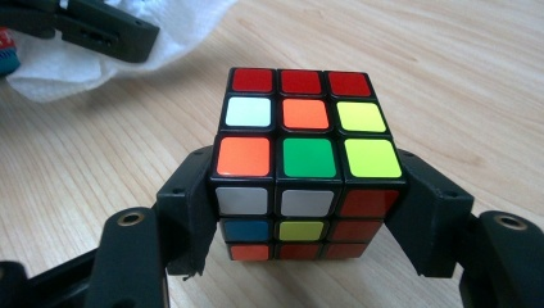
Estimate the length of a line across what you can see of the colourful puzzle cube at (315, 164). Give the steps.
Physical span: about 4.9 cm
Edges: (212, 164), (399, 164)
Span in the image = 399 - 212 = 187 px
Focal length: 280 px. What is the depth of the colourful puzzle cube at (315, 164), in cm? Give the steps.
Depth = focal length * physical span / span in the image = 280 * 4.9 / 187 = 7.3 cm
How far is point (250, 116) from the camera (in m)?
0.080
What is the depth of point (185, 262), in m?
0.068
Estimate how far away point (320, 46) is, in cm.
22.2
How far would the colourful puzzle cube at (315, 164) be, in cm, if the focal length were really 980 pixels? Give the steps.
Depth = focal length * physical span / span in the image = 980 * 4.9 / 187 = 25.7 cm
